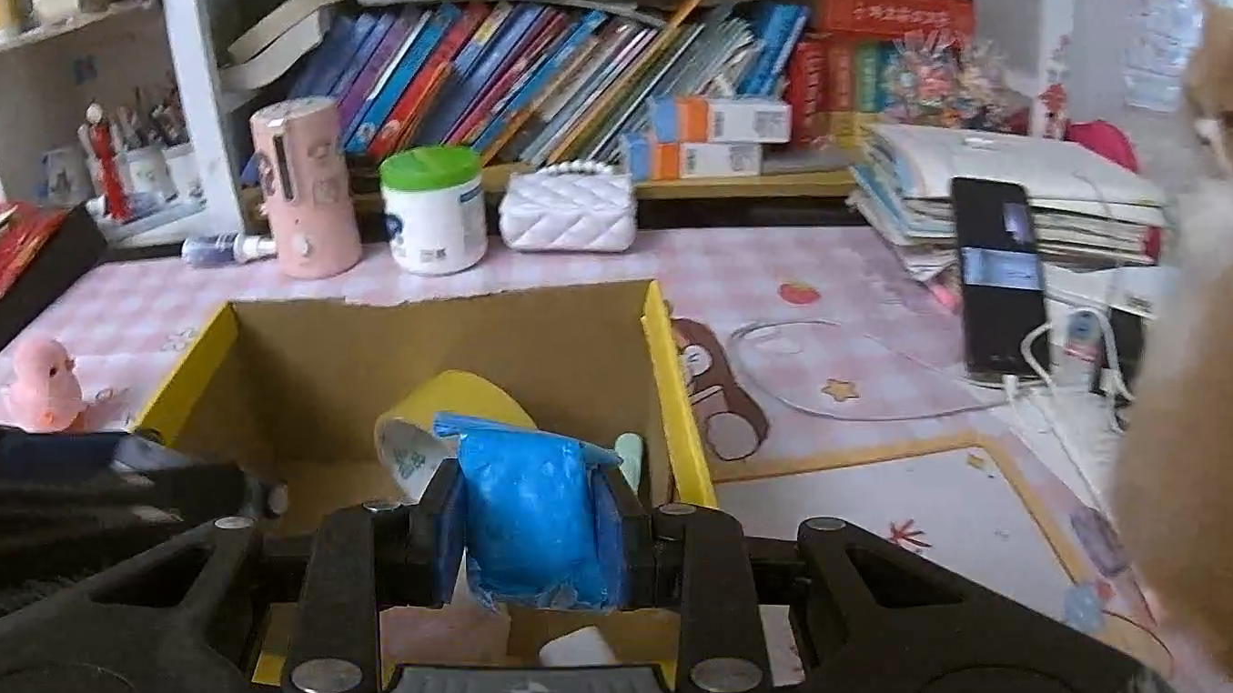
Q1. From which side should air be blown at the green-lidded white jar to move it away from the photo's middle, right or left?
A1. right

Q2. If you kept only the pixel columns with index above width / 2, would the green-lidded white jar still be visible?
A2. no

